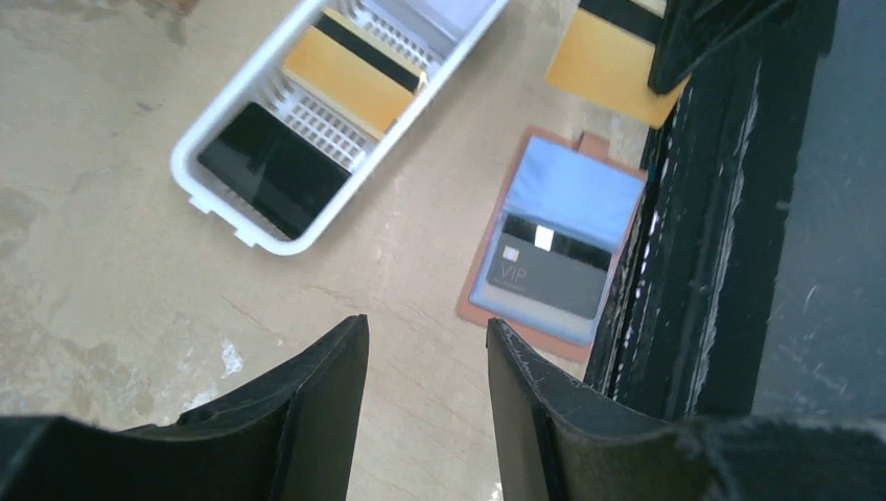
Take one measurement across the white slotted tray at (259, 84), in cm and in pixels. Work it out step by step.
Actual size ≈ 10.9 cm
Edge pixels: (269, 36), (396, 140)
Apparent size = √((396 - 269)² + (140 - 36)²) = 164 px
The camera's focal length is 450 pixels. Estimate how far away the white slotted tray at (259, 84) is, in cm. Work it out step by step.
Distance from the camera = focal length · actual size / apparent size = 450 · 10.9 / 164 = 29.9 cm
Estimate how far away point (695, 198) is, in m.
0.36
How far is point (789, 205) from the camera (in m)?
0.37
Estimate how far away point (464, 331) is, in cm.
33.0
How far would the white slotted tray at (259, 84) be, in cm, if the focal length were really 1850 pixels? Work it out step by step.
Distance from the camera = focal length · actual size / apparent size = 1850 · 10.9 / 164 = 123.0 cm
